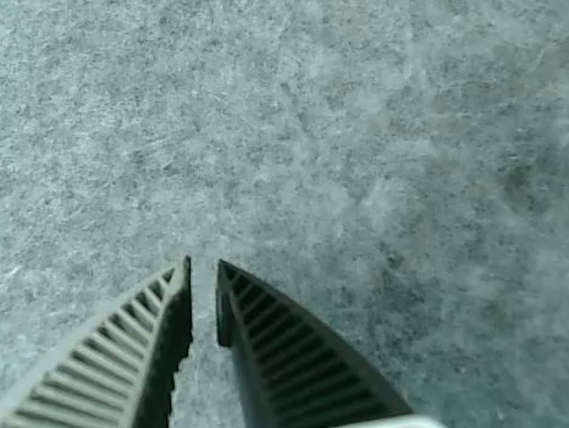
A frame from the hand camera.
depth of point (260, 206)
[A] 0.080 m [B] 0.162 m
[B]
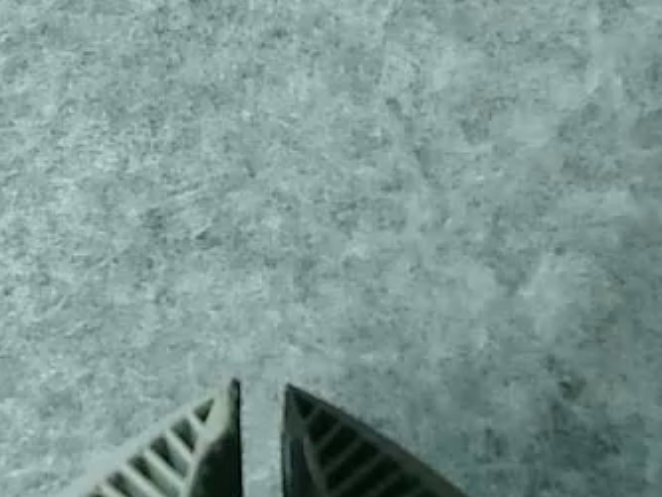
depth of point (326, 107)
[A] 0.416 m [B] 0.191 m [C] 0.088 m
[B]
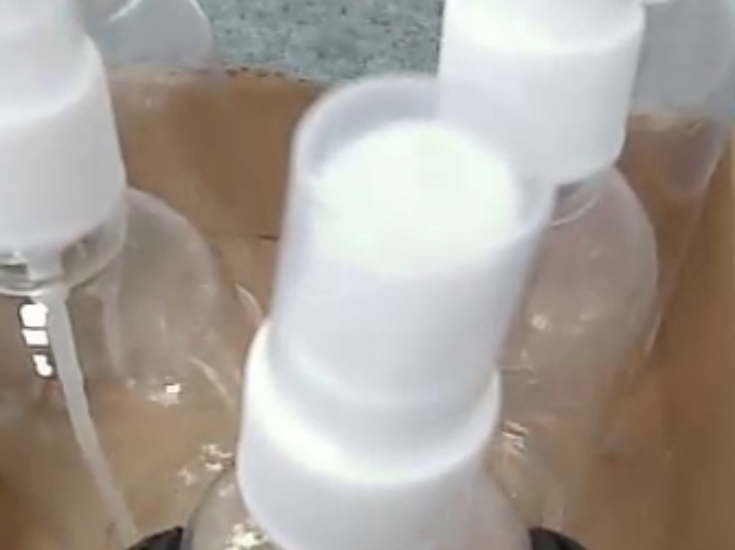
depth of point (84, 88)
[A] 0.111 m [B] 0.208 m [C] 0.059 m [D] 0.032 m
[A]
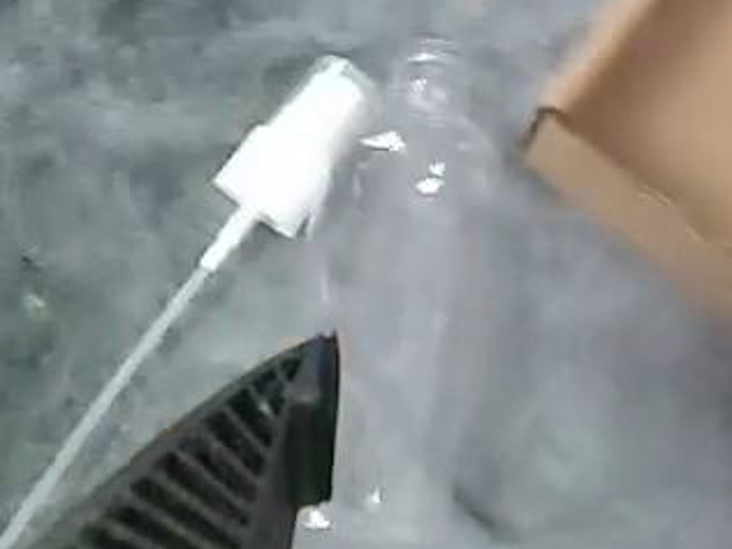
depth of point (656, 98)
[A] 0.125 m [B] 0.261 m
[B]
